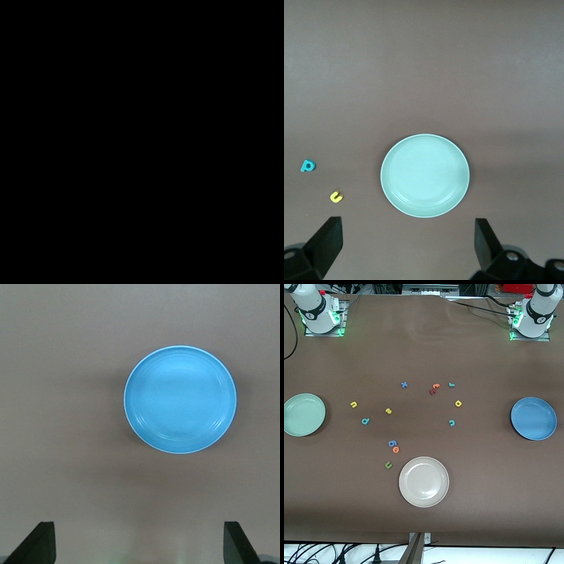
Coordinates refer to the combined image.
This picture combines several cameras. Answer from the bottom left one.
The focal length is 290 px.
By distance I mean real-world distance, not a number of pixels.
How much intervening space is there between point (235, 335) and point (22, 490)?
534mm

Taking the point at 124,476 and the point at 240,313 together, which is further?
the point at 124,476

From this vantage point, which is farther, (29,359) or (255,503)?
(255,503)

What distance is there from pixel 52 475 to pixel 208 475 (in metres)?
0.324

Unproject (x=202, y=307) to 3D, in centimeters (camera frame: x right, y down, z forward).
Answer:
(10.2, -19.2, 46.1)

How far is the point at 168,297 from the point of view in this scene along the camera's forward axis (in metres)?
0.462

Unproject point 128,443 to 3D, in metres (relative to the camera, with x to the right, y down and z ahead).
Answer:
(-0.021, 0.039, 0.567)

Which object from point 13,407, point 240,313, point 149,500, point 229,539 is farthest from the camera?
point 149,500

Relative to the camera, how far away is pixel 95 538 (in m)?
0.665

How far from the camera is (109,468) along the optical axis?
591 mm

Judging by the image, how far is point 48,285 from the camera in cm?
47.9

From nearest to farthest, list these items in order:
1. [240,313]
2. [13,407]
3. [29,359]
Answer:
[240,313]
[29,359]
[13,407]

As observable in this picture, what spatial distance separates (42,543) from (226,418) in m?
0.426

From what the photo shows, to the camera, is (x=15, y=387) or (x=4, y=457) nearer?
(x=15, y=387)

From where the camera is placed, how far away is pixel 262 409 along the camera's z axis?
511 mm

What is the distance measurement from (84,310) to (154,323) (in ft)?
0.395

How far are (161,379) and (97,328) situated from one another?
0.142 m

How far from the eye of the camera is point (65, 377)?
0.532 meters

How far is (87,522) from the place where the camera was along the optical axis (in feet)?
2.135

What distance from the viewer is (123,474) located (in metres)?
0.593

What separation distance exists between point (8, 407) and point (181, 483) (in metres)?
0.374

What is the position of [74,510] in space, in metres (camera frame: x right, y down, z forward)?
(-0.144, 0.190, 0.641)

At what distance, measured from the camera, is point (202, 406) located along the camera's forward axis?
0.517 m
